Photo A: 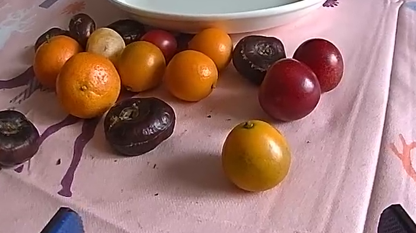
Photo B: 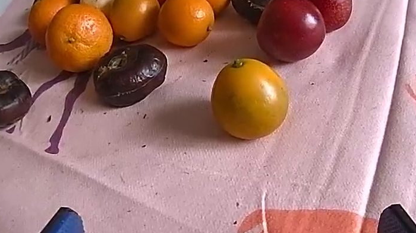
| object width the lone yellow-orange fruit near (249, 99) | 1.4 inches |
